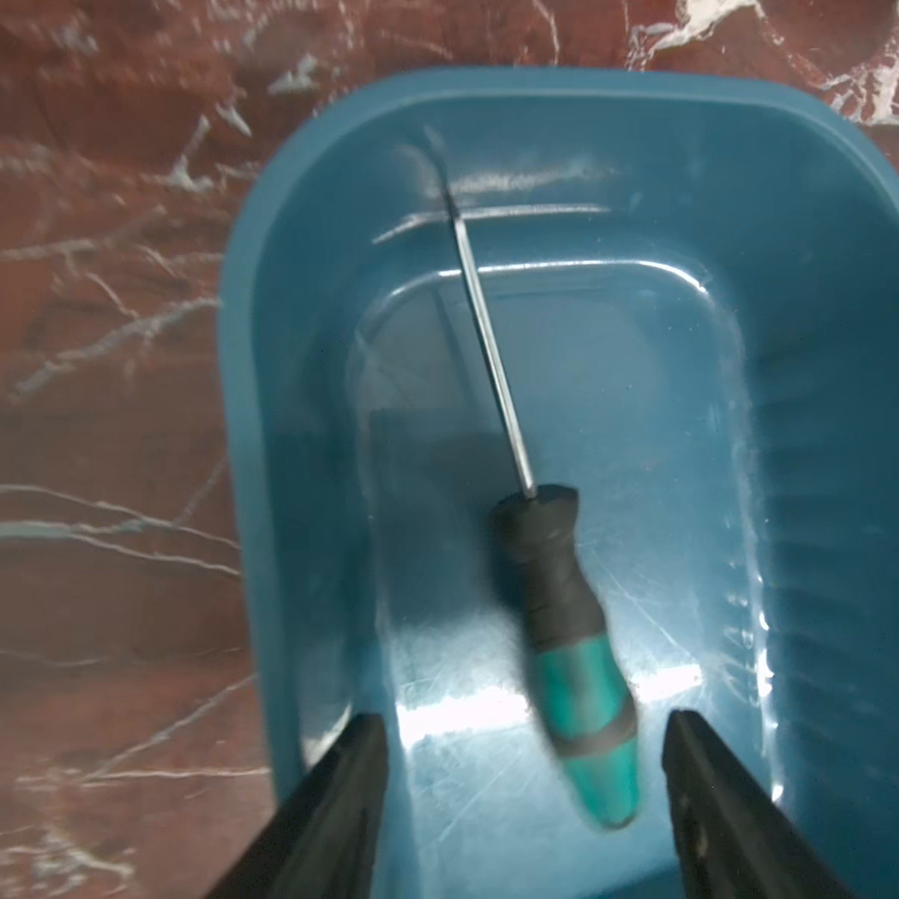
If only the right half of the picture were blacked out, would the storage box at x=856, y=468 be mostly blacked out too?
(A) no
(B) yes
B
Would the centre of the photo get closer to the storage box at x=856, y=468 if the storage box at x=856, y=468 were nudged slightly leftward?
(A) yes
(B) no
A
